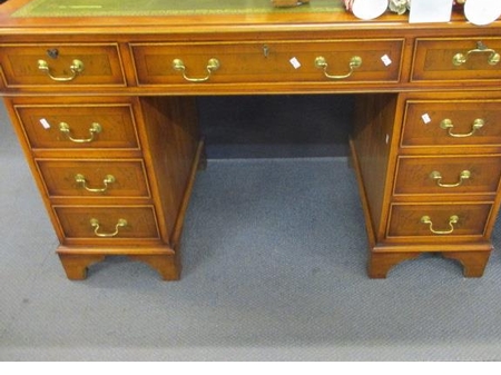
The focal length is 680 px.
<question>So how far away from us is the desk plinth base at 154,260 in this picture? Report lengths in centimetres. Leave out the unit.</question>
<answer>180.9</answer>
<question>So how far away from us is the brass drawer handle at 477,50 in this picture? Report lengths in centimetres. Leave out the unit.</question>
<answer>145.2</answer>
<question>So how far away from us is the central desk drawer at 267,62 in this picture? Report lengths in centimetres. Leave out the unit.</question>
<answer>148.0</answer>
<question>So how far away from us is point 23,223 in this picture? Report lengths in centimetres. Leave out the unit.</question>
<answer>208.7</answer>
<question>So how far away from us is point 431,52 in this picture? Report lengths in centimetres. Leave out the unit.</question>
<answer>146.5</answer>
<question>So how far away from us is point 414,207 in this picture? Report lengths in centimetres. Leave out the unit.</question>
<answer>170.8</answer>
